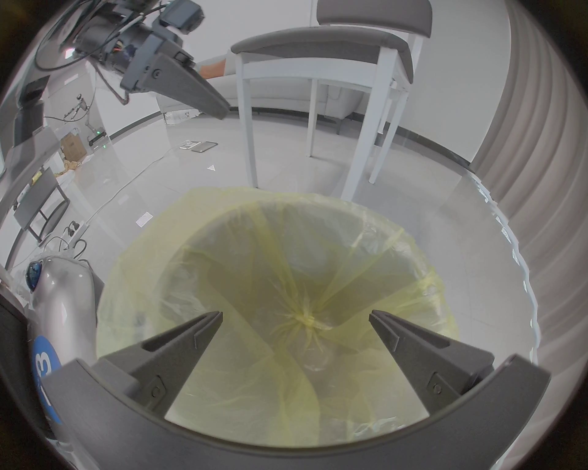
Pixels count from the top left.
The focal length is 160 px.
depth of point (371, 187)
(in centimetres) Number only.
62.2
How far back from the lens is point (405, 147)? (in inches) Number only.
44.1
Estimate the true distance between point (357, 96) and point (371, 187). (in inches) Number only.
36.3
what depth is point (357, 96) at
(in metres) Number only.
0.920
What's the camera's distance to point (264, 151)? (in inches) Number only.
31.1
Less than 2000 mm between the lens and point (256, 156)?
Yep
